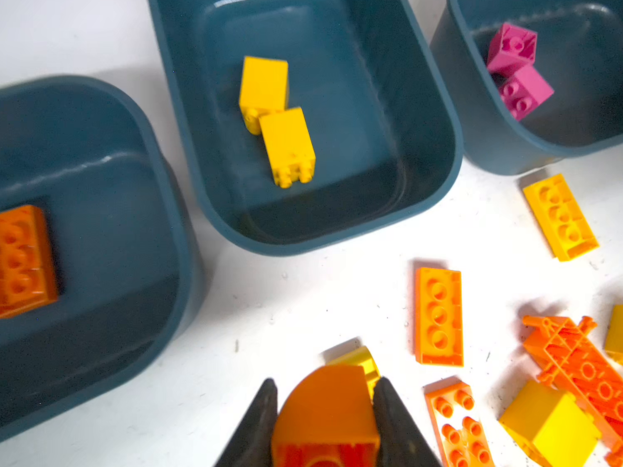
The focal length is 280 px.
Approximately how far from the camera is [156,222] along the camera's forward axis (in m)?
0.214

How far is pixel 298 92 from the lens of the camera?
24.2 cm

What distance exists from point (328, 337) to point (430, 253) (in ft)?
0.335

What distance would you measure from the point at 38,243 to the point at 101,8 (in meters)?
0.197

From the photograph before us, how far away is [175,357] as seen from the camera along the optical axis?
200 mm

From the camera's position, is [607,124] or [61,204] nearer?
[61,204]

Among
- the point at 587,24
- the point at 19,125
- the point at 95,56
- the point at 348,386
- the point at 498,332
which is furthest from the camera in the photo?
the point at 587,24

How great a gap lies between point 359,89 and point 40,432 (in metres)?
0.325

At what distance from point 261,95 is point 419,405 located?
239mm

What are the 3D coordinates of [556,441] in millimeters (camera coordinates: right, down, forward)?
(155, 122, 170)

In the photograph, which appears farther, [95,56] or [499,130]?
[95,56]

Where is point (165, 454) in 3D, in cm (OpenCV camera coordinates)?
(-9.5, 13.4, 18.9)

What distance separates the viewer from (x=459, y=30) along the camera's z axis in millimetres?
187

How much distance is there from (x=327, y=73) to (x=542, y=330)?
255mm

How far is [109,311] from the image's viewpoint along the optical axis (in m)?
0.201

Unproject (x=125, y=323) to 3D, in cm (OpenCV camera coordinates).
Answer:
(-12.7, 5.7, 19.9)

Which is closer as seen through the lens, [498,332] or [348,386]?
[348,386]

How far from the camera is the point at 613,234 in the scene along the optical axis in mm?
233

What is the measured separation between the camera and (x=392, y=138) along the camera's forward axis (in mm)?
233

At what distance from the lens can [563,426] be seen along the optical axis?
0.172 meters

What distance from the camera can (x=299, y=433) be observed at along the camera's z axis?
7.7cm

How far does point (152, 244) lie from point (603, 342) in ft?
1.176

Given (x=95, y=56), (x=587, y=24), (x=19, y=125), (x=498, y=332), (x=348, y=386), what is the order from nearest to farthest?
1. (x=348, y=386)
2. (x=19, y=125)
3. (x=498, y=332)
4. (x=95, y=56)
5. (x=587, y=24)
